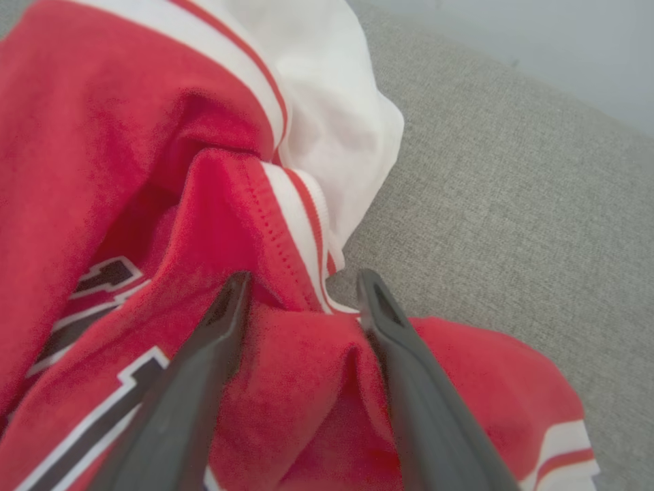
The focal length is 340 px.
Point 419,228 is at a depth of 6 inches.
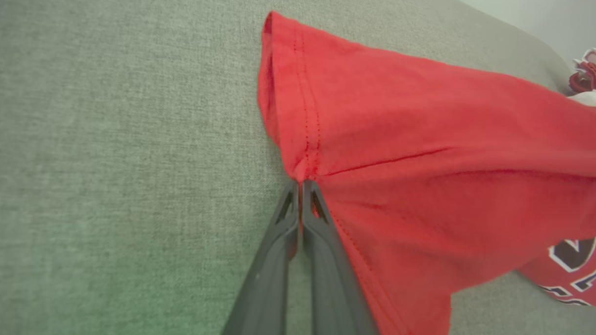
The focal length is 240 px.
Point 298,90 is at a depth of 5 inches.
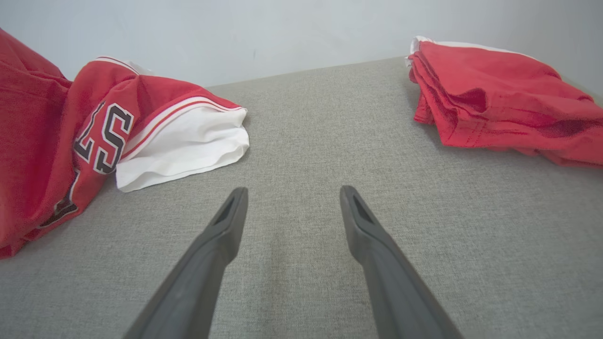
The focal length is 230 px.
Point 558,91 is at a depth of 8 inches.
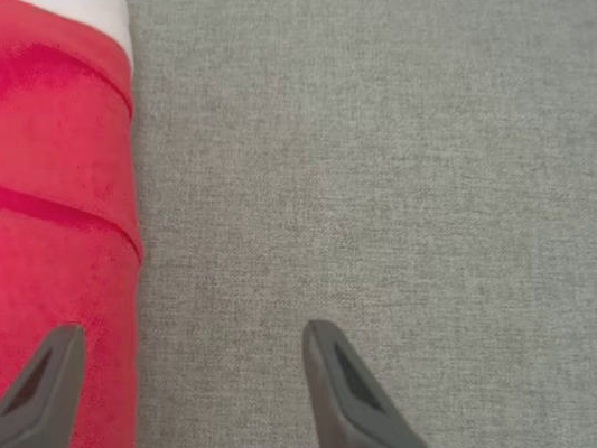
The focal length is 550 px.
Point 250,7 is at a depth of 8 inches.
